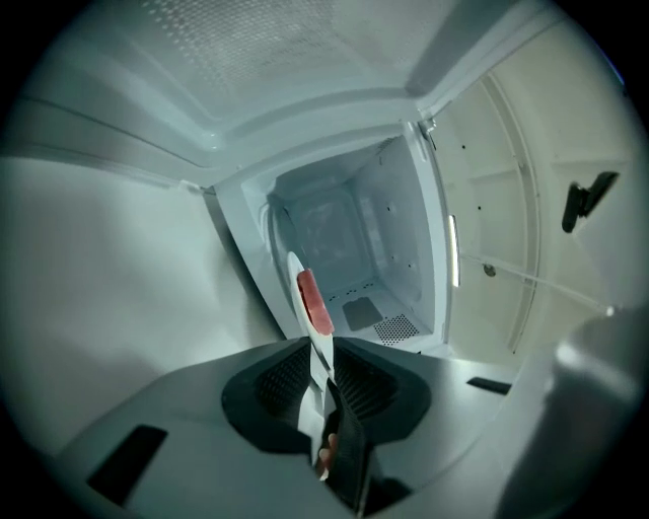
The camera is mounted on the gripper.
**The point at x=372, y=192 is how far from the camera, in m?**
Close to 0.283 meters.

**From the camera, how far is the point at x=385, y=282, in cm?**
37.5 centimeters from the camera.

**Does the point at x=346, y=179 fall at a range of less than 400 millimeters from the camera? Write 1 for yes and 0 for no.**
1

